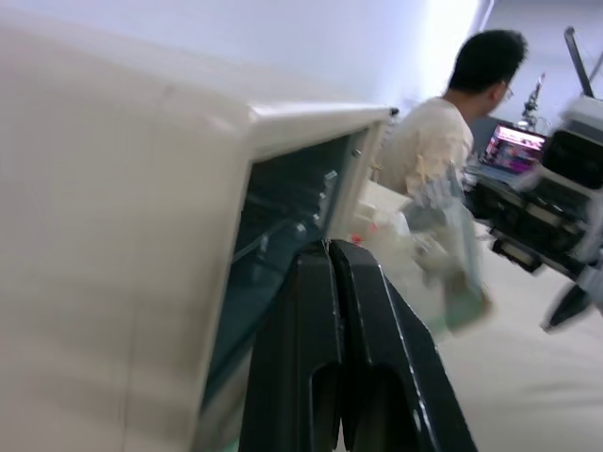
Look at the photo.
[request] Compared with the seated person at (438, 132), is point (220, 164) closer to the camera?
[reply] yes
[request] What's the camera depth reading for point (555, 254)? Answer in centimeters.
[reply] 23.0 cm
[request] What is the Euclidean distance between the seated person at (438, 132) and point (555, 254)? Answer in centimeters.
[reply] 85.1 cm
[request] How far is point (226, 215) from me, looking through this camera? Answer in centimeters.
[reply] 10.3 cm
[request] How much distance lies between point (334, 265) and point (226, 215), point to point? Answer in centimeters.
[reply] 3.7 cm
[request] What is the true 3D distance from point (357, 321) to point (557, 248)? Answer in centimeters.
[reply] 22.3 cm
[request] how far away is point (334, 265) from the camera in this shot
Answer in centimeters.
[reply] 8.2 cm
